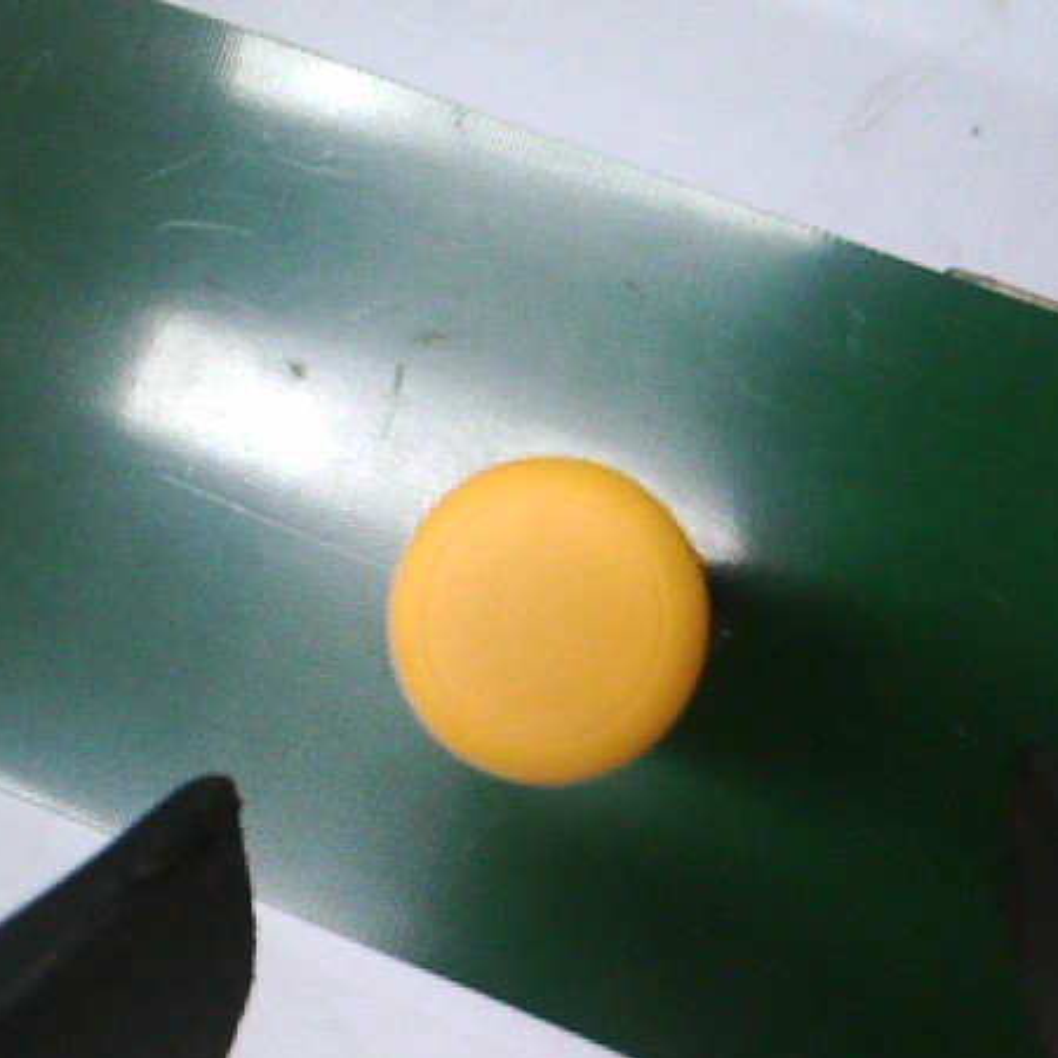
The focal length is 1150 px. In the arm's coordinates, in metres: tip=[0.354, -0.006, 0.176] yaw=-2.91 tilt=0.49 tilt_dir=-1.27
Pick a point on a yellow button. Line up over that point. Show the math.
Yellow button: at (551, 598)
Where the gripper would land: (659, 780)
Gap right in the picture ≈ -0.008 m
Gap up in the picture ≈ 0.027 m
Picture right, in the arm's axes = (cos(yaw), sin(yaw)) = (cos(-2.91), sin(-2.91)) = (-0.973, -0.230)
Picture up, in the arm's axes = (-sin(yaw), cos(yaw)) = (0.230, -0.973)
Move = gap right × picture right + gap up × picture up = -0.008 × (-0.973, -0.230) + 0.027 × (0.230, -0.973) = (0.014, -0.024) m
Goal = tip + move = (0.354, -0.006) + (0.014, -0.024) = (0.368, -0.030) m
Length of the move = √(0.014² + (-0.024)²) = 0.028 m
Lined up already (within 0.02 m)? 0.028 ≥ 0.02, so no
